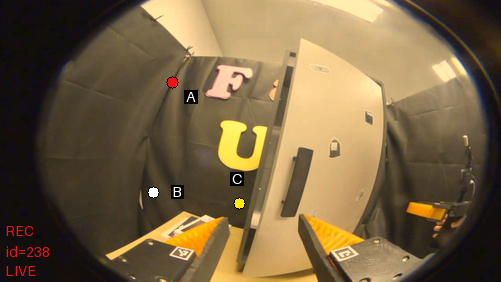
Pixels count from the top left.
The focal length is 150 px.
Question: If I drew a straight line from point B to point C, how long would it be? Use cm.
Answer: In the real scene, point B and point C are separated by 54.5 centimetres, point to point.

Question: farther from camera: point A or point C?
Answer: Depth comparison of point A and point C: the farther is point A.

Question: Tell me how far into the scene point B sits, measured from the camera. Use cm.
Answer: The scene depth at point B is 70.9 centimetres.

